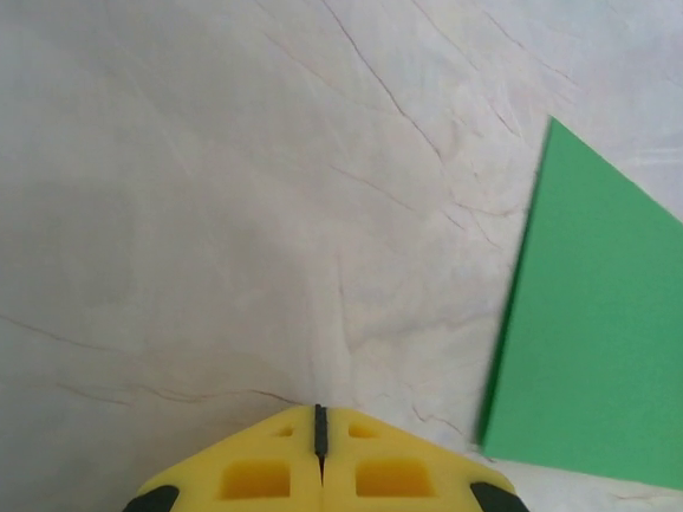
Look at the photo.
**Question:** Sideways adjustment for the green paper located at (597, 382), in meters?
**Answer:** For the green paper located at (597, 382): 0.091 meters right.

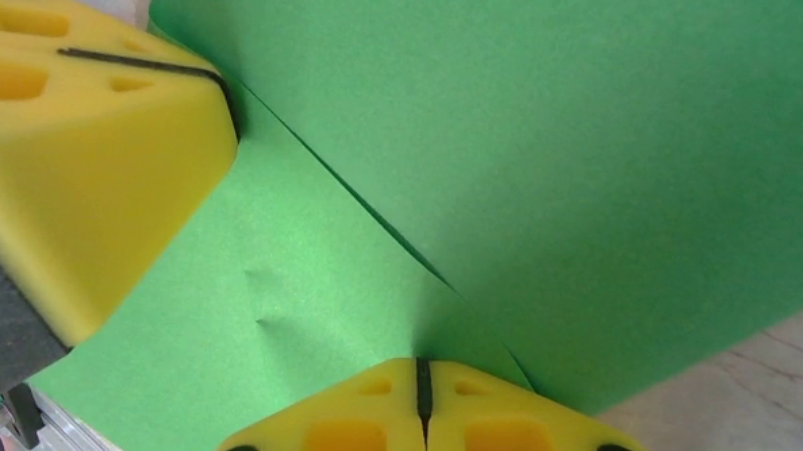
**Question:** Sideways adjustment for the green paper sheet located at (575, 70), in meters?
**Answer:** For the green paper sheet located at (575, 70): 0.016 meters right.

